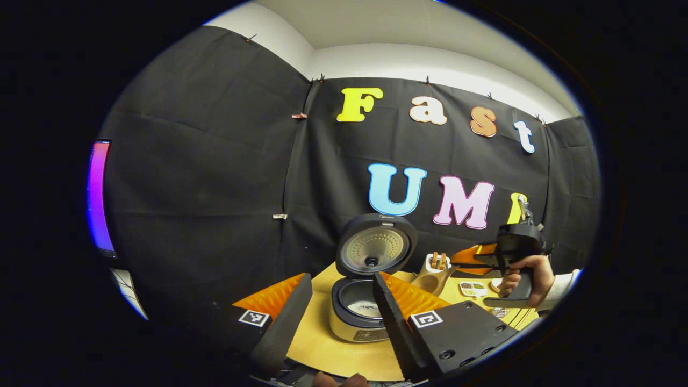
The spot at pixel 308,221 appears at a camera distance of 107.1 cm.
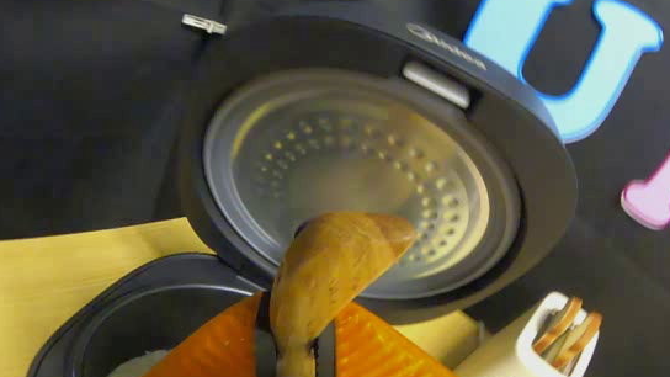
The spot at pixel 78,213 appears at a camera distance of 105.1 cm.
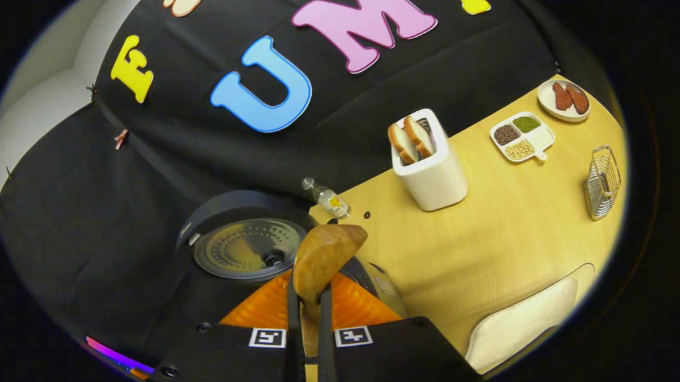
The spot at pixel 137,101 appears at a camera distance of 47.4 cm.
